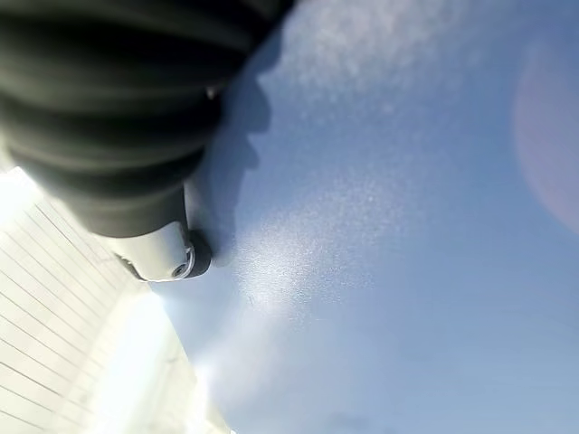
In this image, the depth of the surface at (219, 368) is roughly 0.171 meters.
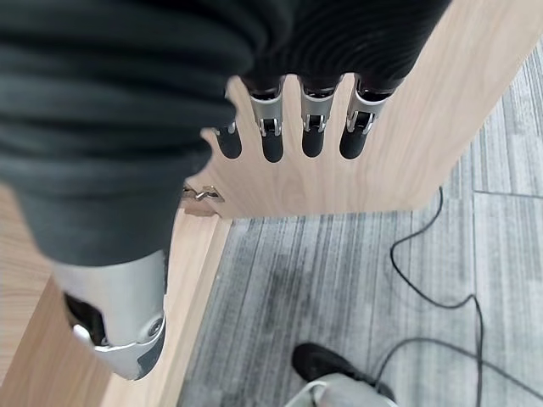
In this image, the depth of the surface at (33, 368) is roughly 0.519 meters.
